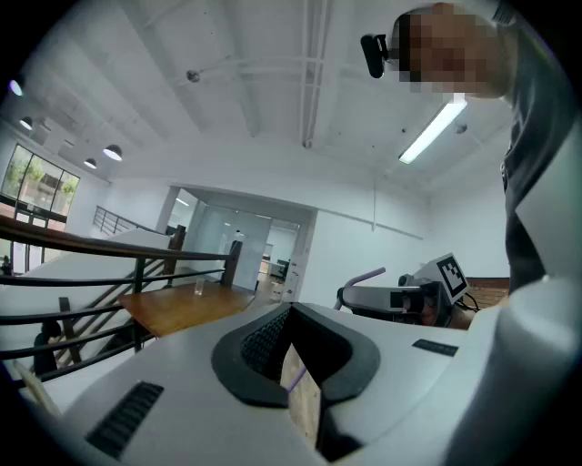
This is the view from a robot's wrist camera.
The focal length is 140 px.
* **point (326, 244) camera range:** 2.27 m.
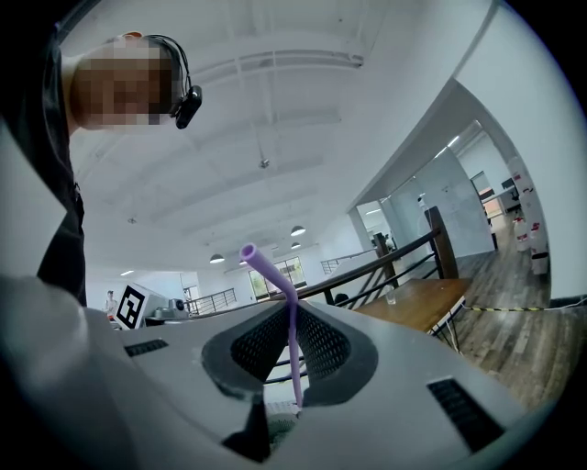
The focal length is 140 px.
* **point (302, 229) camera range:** 4.77 m.
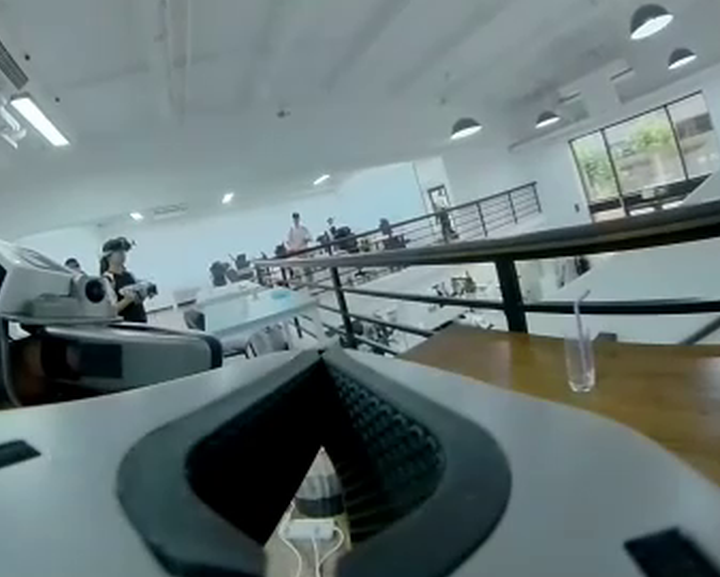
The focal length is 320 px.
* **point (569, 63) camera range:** 5.00 m.
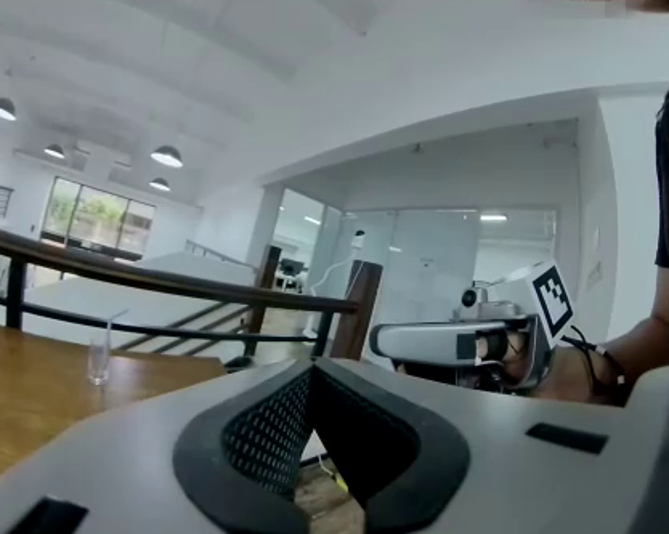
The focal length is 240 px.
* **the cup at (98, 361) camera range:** 0.50 m.
